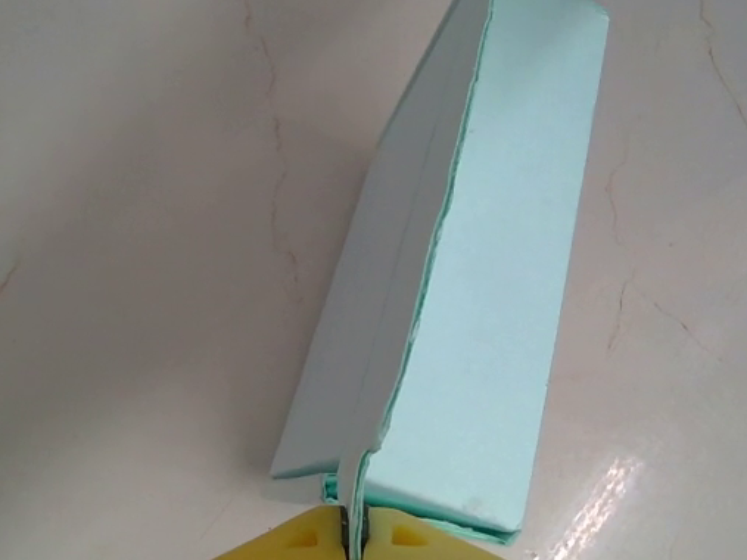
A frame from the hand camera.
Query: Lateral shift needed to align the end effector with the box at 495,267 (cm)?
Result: It comes to 3.0 cm right.
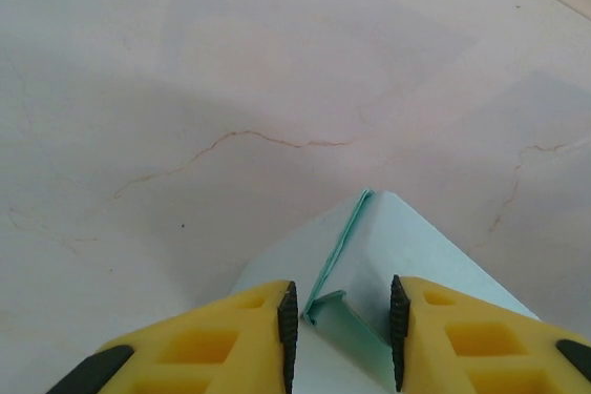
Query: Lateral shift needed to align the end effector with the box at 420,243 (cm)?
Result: It comes to 2.1 cm right.
